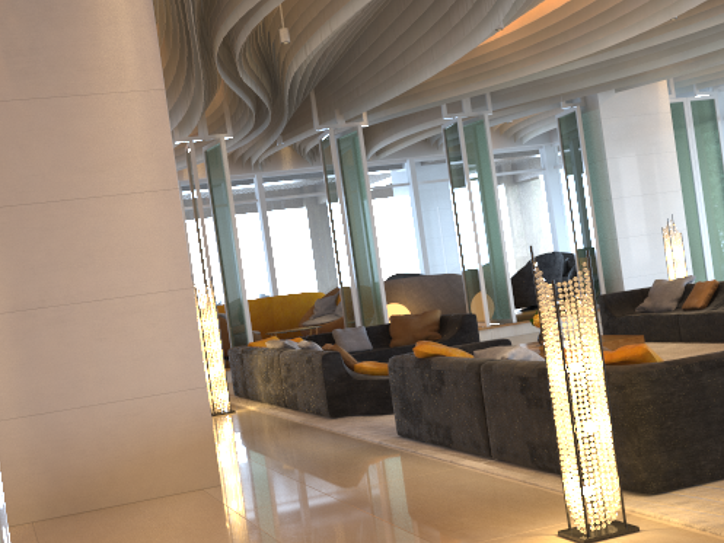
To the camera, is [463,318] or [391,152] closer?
[463,318]

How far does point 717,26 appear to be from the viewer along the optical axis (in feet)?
52.5

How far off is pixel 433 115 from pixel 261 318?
470cm

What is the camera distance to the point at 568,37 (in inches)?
603

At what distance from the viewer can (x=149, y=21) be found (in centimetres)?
826

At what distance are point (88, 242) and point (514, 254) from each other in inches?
786

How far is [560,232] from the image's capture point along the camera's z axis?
90.4 ft

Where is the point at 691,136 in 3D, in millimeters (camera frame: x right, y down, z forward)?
(5357, -2216, 20623)

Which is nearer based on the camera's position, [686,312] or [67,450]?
[67,450]

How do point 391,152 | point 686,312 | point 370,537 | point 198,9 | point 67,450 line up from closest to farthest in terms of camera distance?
point 370,537
point 67,450
point 198,9
point 686,312
point 391,152

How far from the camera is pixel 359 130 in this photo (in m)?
18.9

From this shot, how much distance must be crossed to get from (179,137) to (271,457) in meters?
10.8

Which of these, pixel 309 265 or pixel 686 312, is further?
pixel 309 265

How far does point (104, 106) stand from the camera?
321 inches

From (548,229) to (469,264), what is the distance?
8.21 m

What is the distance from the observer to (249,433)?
11150 mm

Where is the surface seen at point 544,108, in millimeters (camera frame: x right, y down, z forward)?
(2987, -2683, 21042)

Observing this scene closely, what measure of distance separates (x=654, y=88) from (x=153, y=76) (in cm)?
1321

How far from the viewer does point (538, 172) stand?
2769 centimetres

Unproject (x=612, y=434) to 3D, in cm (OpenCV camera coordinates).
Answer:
(100, 66, 510)

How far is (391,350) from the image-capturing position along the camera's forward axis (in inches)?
589

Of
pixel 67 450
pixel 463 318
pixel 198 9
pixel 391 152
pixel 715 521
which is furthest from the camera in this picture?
pixel 391 152

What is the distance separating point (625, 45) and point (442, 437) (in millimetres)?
8894
